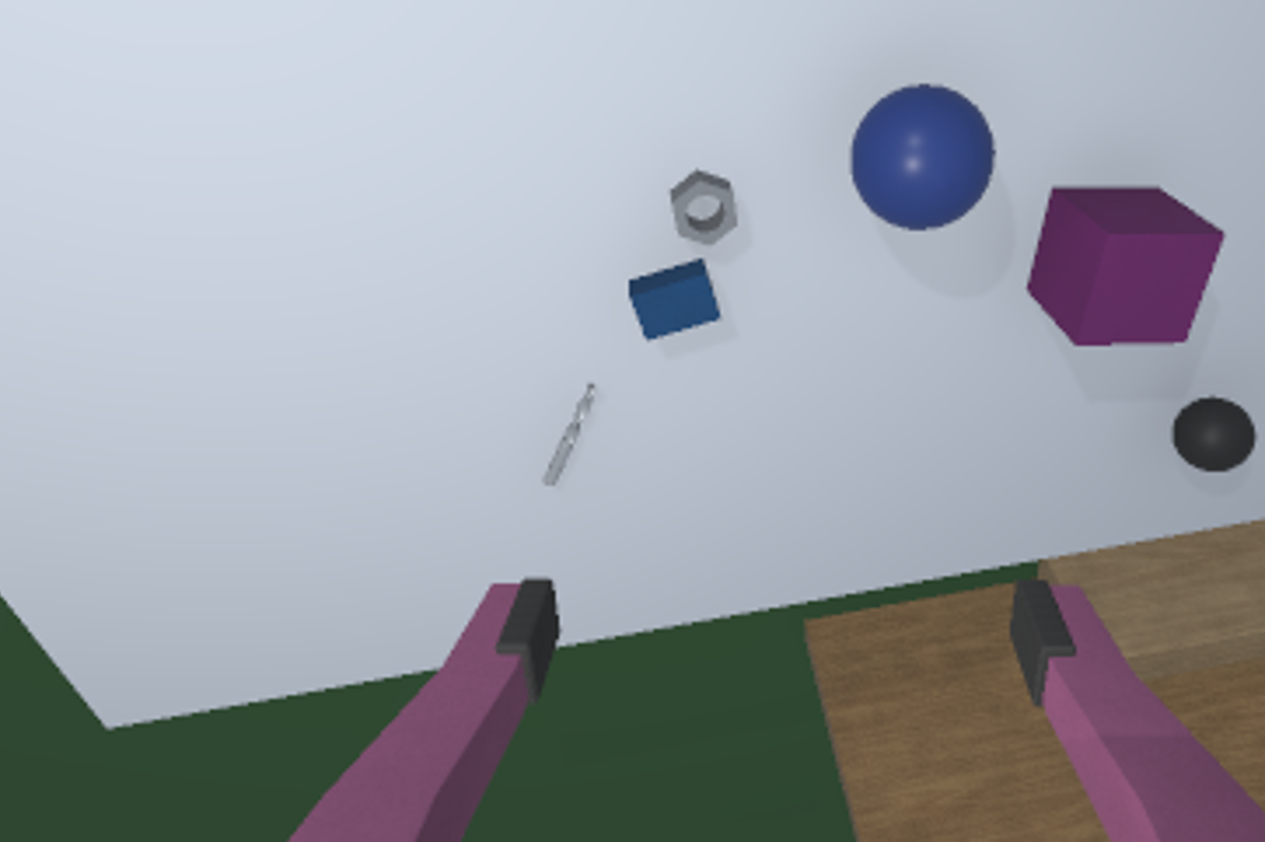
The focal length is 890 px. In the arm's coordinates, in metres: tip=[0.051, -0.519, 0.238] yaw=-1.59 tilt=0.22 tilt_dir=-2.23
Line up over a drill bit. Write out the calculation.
Drill bit: at (567, 438)
Spot straight below the gripper: (675, 146)
Error right in the image ≈ -0.061 m
Error up in the image ≈ -0.139 m
Image right, in the arm's axes = (cos(yaw), sin(yaw)) = (cos(-1.59), sin(-1.59)) = (-0.019, -1.000)
Image up, in the arm's axes = (-sin(yaw), cos(yaw)) = (1.000, -0.019)
Move = error right × image right + error up × image up = -0.061 × (-0.019, -1.000) + (-0.139) × (1.000, -0.019) = (-0.138, 0.064) m
Target = tip + move = (0.051, -0.519) + (-0.138, 0.064) = (-0.087, -0.455) m
Distance to move = √((-0.138)² + 0.064²) = 0.152 m
Lined up before moving (within 0.02 m)? 0.152 ≥ 0.02, so no
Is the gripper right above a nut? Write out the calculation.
Nut: at (714, 221)
Spot straight below the gripper: (675, 146)
Error right in the image ≈ 0.014 m
Error up in the image ≈ -0.032 m
Image right, in the arm's axes = (cos(yaw), sin(yaw)) = (cos(-1.59), sin(-1.59)) = (-0.019, -1.000)
Image up, in the arm's axes = (-sin(yaw), cos(yaw)) = (1.000, -0.019)
Move = error right × image right + error up × image up = 0.014 × (-0.019, -1.000) + (-0.032) × (1.000, -0.019) = (-0.032, -0.013) m
Target = tip + move = (0.051, -0.519) + (-0.032, -0.013) = (0.019, -0.532) m
Distance to move = √((-0.032)² + (-0.013)²) = 0.035 m
Lined up (within 0.02 m)? 0.035 ≥ 0.02, so no
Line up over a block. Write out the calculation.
Block: at (672, 298)
Spot straight below the gripper: (675, 146)
Error right in the image ≈ -0.007 m
Error up in the image ≈ -0.062 m
Image right, in the arm's axes = (cos(yaw), sin(yaw)) = (cos(-1.59), sin(-1.59)) = (-0.019, -1.000)
Image up, in the arm's axes = (-sin(yaw), cos(yaw)) = (1.000, -0.019)
Move = error right × image right + error up × image up = -0.007 × (-0.019, -1.000) + (-0.062) × (1.000, -0.019) = (-0.062, 0.008) m
Target = tip + move = (0.051, -0.519) + (-0.062, 0.008) = (-0.011, -0.511) m
Distance to move = √((-0.062)² + 0.008²) = 0.063 m
Lined up before moving (within 0.02 m)? 0.063 ≥ 0.02, so no
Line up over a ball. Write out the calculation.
Ball: at (920, 158)
Spot straight below the gripper: (675, 146)
Error right in the image ≈ 0.087 m
Error up in the image ≈ 0.008 m
Image right, in the arm's axes = (cos(yaw), sin(yaw)) = (cos(-1.59), sin(-1.59)) = (-0.019, -1.000)
Image up, in the arm's axes = (-sin(yaw), cos(yaw)) = (1.000, -0.019)
Move = error right × image right + error up × image up = 0.087 × (-0.019, -1.000) + 0.008 × (1.000, -0.019) = (0.006, -0.087) m
Target = tip + move = (0.051, -0.519) + (0.006, -0.087) = (0.057, -0.606) m
Distance to move = √(0.006² + (-0.087)²) = 0.087 m
Lined up before moving (within 0.02 m)? 0.087 ≥ 0.02, so no
